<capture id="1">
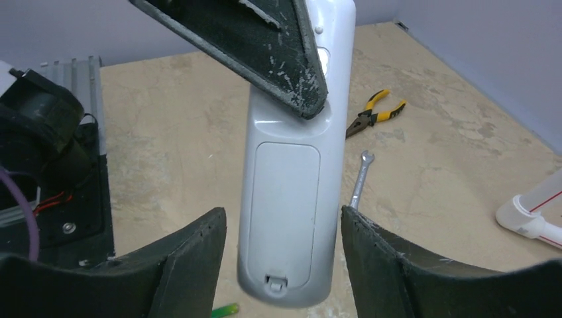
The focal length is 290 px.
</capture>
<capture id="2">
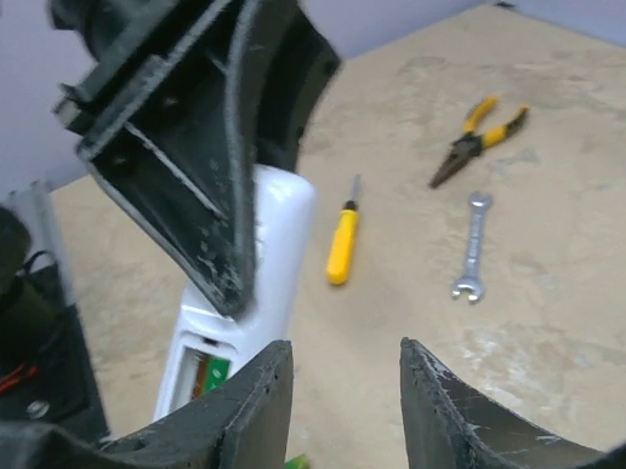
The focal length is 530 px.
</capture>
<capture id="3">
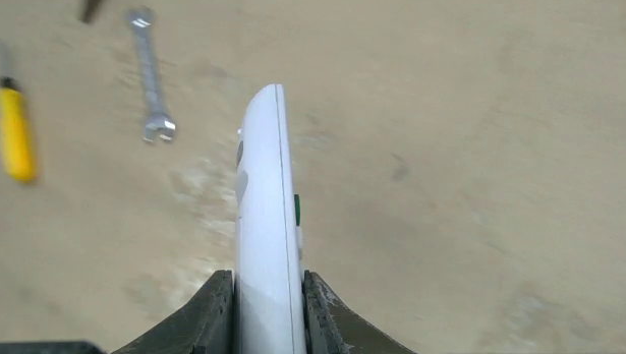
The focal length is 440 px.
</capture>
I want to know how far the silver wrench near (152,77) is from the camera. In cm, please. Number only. 34.4
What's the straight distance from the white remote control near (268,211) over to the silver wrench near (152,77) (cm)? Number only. 24.9
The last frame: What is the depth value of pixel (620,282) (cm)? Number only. 25.1
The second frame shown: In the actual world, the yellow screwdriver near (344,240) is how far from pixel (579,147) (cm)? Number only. 26.4
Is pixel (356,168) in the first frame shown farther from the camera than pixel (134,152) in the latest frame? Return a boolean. true
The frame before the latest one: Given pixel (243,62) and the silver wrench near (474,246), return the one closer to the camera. pixel (243,62)
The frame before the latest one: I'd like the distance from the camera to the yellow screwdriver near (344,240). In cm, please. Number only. 47.4
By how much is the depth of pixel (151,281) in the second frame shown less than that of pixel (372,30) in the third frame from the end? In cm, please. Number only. 20.4
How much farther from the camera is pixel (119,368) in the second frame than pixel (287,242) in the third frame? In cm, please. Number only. 31.2
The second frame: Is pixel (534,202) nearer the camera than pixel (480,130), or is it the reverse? pixel (534,202)
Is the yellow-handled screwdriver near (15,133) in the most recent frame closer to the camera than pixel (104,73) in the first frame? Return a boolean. true
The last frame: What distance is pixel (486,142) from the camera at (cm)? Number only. 29.3
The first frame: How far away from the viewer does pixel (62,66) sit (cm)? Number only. 54.2
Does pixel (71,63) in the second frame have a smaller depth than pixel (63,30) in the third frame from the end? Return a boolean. false
